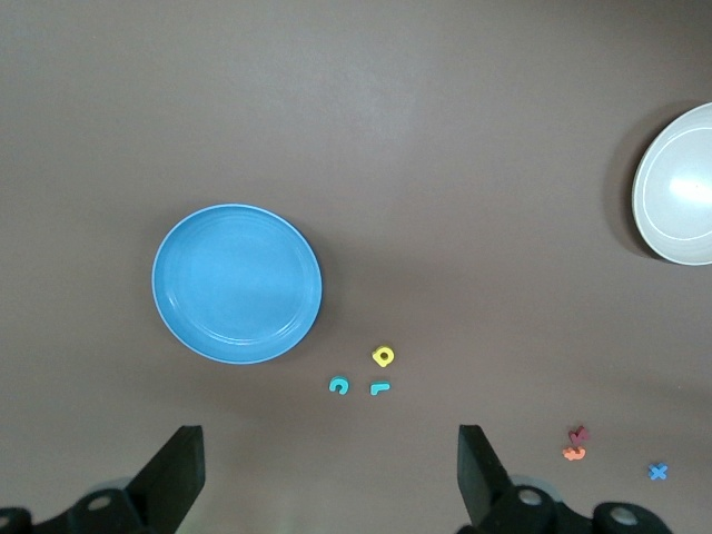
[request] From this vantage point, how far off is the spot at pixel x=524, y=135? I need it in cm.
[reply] 51.1
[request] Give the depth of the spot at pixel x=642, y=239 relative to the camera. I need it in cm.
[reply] 55.6
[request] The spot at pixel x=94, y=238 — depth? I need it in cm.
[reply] 51.0
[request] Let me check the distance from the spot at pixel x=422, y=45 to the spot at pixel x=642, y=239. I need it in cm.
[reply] 37.4
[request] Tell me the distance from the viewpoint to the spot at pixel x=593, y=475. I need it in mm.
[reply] 651
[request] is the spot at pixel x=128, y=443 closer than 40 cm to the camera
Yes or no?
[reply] No.
